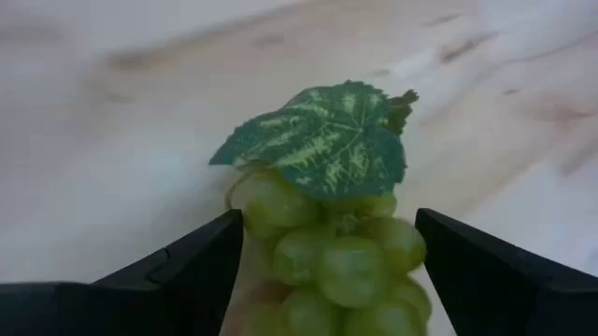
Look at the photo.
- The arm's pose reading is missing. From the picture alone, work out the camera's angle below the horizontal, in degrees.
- 70 degrees
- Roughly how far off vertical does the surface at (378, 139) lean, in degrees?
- 74 degrees
